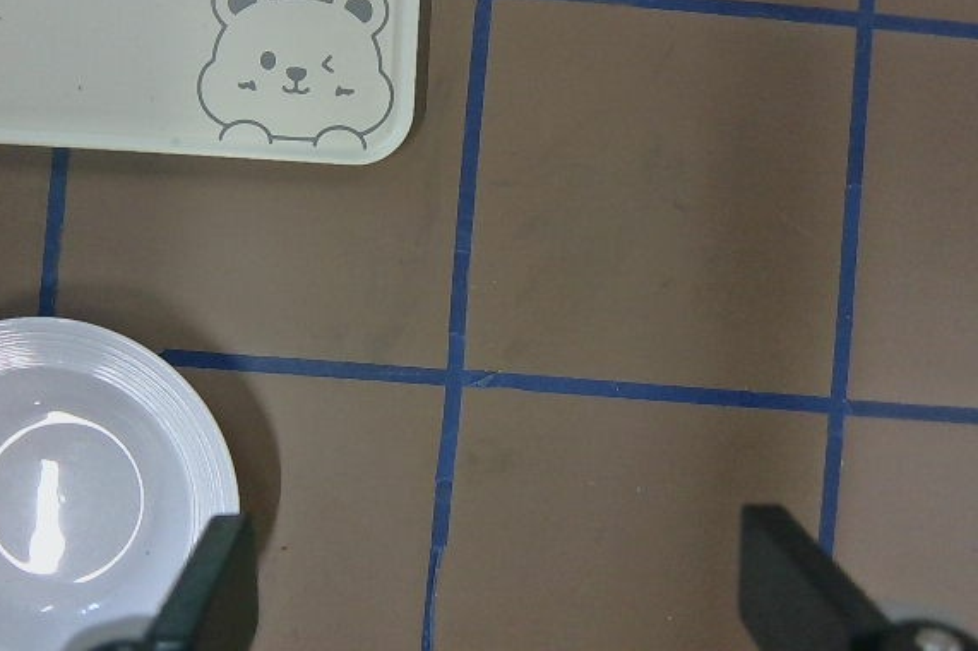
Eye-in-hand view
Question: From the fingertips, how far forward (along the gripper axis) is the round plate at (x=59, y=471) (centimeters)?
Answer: Something like 29.8 cm.

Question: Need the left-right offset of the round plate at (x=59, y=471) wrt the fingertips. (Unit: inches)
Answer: Something like 9.2 in to the left.

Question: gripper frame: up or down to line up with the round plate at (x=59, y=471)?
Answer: It's down.

